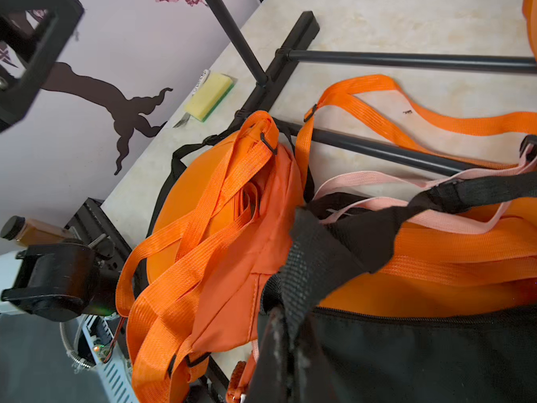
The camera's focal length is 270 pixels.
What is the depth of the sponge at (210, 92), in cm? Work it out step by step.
True span ≈ 11.7 cm
Edge pixels: (193, 116), (224, 75)
Span in pixels = √((224 - 193)² + (116 - 75)²) = 51 px
Distance = focal length × true span / span in pixels = 270 × 11.7 / 51 = 61.9 cm
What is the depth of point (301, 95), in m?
0.516
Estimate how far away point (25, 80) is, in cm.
16.9
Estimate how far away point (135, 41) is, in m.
0.632
